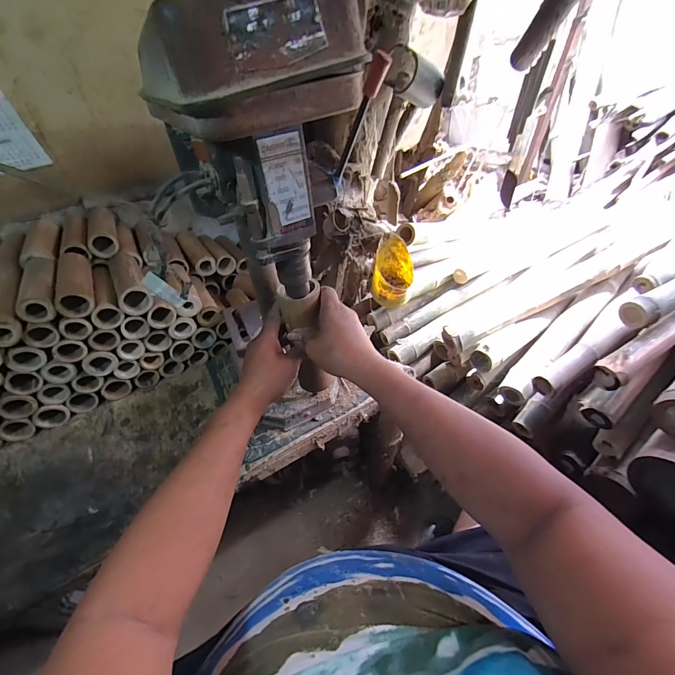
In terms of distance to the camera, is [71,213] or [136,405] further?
[71,213]

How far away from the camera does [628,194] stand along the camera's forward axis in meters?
1.449

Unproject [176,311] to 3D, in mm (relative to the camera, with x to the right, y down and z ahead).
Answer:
(-337, -55, 718)

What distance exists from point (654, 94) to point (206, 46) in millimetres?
2225

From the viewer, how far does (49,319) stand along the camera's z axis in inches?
23.59

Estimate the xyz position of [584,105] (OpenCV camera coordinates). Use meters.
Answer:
(1.232, -1.152, 1.698)

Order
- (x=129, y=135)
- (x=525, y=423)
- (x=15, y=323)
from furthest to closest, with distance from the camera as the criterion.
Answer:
(x=129, y=135)
(x=525, y=423)
(x=15, y=323)

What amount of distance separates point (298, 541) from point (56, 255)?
95.0 cm

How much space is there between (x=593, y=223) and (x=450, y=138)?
111.4 cm

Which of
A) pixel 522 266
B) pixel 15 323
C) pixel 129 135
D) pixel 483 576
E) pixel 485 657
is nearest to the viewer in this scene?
pixel 485 657

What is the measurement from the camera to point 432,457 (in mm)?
361

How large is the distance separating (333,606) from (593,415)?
0.545 m

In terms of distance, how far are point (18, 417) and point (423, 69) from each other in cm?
102.6

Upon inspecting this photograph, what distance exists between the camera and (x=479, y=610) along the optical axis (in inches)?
13.42

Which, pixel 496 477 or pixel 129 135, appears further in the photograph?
pixel 129 135

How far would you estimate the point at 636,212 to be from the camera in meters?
1.127

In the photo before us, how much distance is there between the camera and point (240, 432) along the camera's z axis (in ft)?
1.292

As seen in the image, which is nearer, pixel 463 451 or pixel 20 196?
pixel 463 451

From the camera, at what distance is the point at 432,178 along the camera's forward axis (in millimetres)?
1332

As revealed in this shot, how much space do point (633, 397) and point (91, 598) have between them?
796mm

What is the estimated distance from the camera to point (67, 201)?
2.789 feet

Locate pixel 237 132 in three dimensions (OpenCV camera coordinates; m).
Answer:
(-0.074, -0.152, 0.255)

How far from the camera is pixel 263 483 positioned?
103.6 centimetres
